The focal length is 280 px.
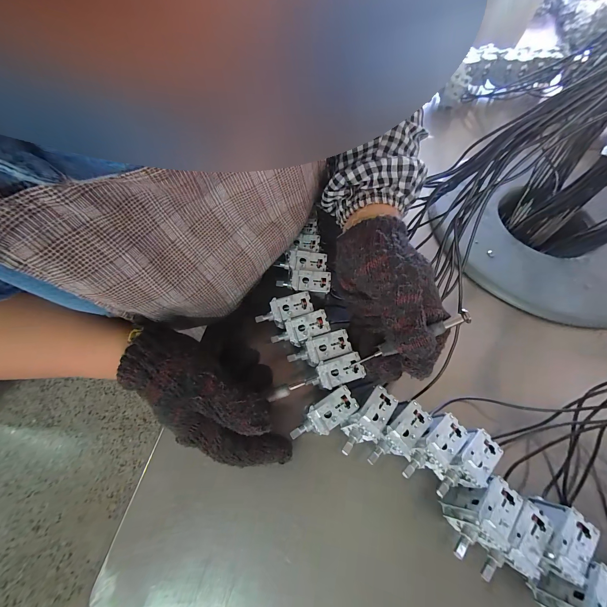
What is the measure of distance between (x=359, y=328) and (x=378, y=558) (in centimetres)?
41.7

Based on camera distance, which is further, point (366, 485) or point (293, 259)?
point (366, 485)

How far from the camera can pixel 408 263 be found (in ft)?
0.720

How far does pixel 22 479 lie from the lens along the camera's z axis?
101.3 cm

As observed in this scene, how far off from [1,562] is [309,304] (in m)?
1.438

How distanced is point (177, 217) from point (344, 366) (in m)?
0.174

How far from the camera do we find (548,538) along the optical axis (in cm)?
18.6

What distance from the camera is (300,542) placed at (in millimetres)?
453

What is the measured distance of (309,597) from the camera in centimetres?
42.3

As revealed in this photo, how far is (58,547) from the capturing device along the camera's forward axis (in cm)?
92.5

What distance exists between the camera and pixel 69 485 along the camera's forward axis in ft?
3.328

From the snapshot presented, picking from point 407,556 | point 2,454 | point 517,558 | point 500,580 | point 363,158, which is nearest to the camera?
point 517,558

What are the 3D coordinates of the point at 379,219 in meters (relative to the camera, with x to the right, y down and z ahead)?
(0.064, -0.072, 0.239)

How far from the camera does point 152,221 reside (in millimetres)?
192

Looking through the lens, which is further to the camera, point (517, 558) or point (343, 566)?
point (343, 566)

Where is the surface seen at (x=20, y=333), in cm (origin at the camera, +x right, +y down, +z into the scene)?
(-23.5, 2.5, 23.3)

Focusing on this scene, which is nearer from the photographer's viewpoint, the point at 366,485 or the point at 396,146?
the point at 396,146

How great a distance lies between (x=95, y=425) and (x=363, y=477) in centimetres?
113.2

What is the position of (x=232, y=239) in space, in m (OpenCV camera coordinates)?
(-0.059, -0.054, 0.234)

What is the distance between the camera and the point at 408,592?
0.408 metres

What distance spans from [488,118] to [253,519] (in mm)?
898

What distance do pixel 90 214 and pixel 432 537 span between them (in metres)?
0.584

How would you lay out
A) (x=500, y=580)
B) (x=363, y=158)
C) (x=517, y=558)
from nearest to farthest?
1. (x=517, y=558)
2. (x=363, y=158)
3. (x=500, y=580)
